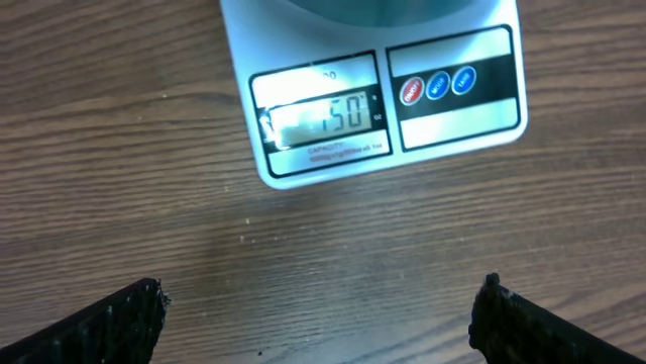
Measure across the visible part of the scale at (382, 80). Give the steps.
Physical size ≈ 15.3 cm
Edges: (240, 95), (523, 69)
Size in pixels = sqrt((523 - 240)^2 + (95 - 69)^2) = 284 px
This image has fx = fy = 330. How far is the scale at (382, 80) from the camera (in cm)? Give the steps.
Depth = focal length * physical size / size in pixels = 330 * 15.3 / 284 = 17.8 cm
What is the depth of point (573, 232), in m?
0.199
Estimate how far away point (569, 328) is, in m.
0.067
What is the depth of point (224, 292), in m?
0.196
